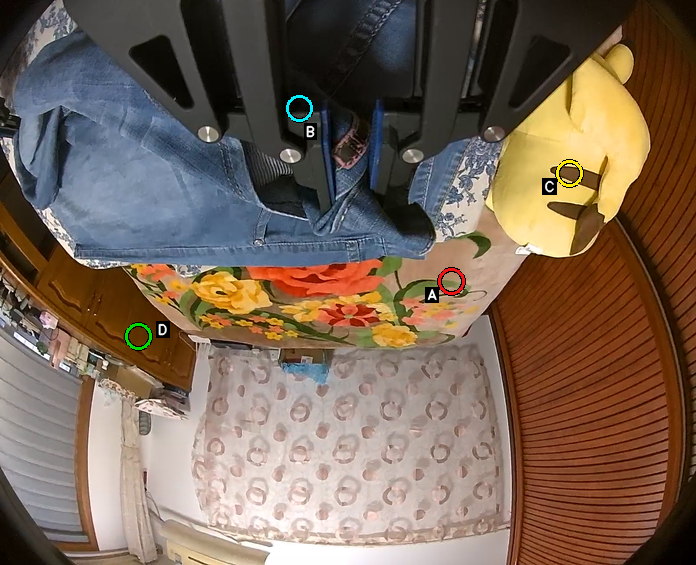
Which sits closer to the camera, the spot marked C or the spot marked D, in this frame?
the spot marked C
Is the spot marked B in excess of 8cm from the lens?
no
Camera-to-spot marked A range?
75cm
